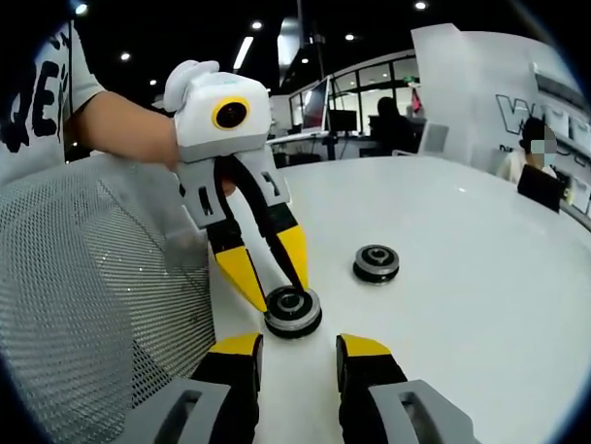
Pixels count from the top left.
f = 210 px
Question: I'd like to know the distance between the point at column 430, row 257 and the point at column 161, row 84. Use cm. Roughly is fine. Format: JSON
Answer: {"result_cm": 424}

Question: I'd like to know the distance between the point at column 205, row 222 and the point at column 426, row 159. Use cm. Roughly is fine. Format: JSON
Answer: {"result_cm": 107}

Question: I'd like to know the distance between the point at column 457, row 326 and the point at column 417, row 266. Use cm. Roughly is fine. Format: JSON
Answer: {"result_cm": 8}

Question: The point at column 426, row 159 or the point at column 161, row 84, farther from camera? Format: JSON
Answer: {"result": "point at column 161, row 84"}

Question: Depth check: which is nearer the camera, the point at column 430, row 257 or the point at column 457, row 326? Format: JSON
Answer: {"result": "point at column 457, row 326"}

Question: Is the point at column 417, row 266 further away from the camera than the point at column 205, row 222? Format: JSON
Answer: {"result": true}

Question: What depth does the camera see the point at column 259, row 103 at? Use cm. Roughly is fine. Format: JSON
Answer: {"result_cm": 13}

